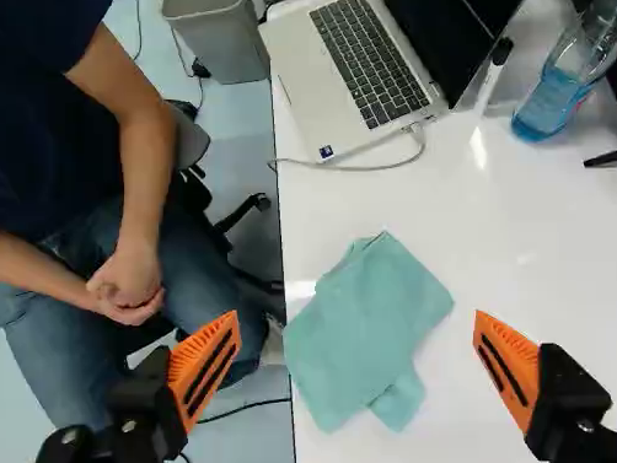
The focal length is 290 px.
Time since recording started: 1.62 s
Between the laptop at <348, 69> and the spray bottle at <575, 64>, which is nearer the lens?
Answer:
the spray bottle
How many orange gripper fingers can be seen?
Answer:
There are two orange gripper fingers.
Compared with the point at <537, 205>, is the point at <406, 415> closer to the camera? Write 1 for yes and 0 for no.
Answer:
1
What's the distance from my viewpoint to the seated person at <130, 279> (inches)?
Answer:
19.6 inches
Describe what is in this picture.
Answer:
A robot gripper is held over a white table with a folded cloth, a laptop and a bottle of blue liquid on it, while a person in jeans sits beside it.
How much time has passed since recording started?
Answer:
1.62 s have passed since recording started.
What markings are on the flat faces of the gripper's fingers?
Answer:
Long black stripes
